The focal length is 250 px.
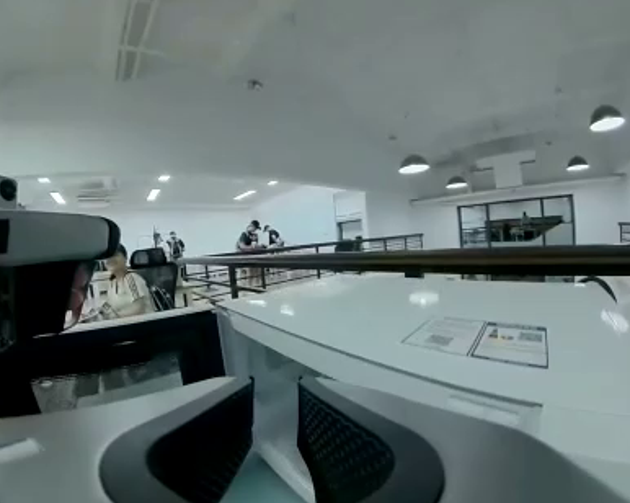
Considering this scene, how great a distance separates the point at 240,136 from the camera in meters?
3.415

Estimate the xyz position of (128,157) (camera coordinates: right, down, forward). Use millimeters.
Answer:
(-2266, -1193, 2401)

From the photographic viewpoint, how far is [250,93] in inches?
131.82

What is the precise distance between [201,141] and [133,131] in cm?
93.6

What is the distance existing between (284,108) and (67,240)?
440.5 centimetres

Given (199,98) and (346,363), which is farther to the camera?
(199,98)

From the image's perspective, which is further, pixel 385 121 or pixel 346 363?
pixel 385 121

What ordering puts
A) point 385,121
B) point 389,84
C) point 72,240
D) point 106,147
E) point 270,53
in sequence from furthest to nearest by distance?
point 385,121
point 389,84
point 270,53
point 106,147
point 72,240

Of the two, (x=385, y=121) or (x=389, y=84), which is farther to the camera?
(x=385, y=121)

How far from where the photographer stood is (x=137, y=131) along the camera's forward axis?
2429mm

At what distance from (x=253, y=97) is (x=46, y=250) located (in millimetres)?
4155

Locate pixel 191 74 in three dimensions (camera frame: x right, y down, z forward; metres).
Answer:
(-1.572, -2.416, 2.626)

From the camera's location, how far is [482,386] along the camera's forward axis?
4.46 inches

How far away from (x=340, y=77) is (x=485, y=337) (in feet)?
13.721

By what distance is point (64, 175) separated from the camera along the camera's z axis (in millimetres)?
1892

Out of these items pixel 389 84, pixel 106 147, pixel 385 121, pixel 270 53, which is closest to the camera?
pixel 106 147

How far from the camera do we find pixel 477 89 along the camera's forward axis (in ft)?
11.539

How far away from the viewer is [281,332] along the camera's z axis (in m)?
0.228

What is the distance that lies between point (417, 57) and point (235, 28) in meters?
2.492

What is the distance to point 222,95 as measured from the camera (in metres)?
3.084

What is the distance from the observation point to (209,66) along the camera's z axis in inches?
101.48

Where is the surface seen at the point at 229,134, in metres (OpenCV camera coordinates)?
(-1.225, -1.744, 3.289)

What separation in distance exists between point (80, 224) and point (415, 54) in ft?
13.821
